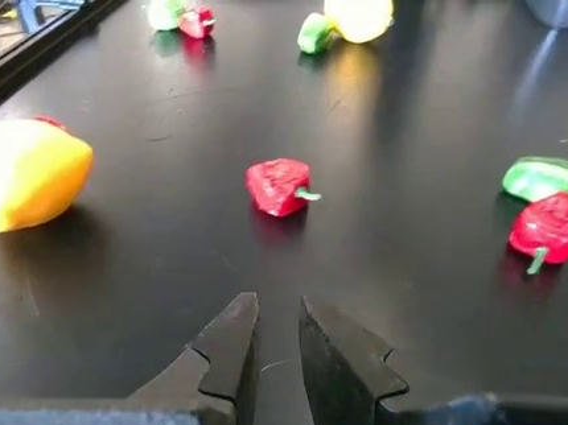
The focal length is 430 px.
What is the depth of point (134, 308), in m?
0.203
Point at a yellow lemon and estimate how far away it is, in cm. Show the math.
Position in the image: (9, 172)
Edge pixels: (2, 121), (22, 227)
Size in the image = √((22 - 2)² + (227 - 121)²) = 108 px
Real size ≈ 5.7 cm
Distance = focal length · real size / size in the image = 430 · 5.7 / 108 = 22.7 cm
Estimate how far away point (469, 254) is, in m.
0.212
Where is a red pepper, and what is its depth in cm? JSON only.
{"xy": [552, 226], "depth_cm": 19.5}
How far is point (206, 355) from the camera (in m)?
0.071
